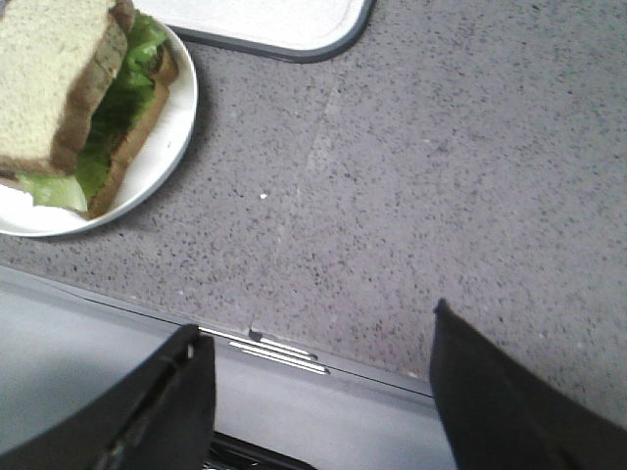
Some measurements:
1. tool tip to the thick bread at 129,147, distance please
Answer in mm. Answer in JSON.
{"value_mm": 251}
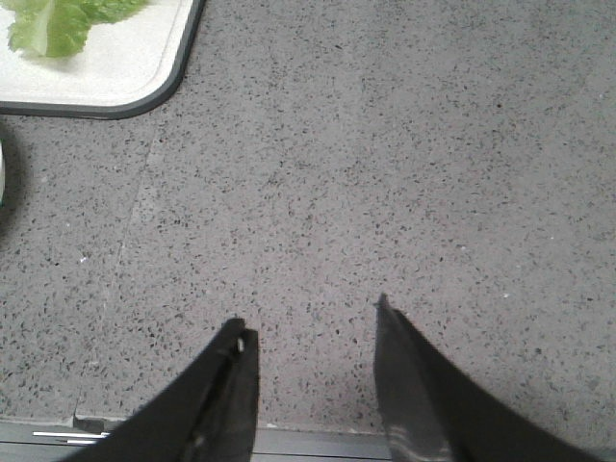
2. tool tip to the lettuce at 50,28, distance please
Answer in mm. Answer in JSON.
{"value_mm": 335}
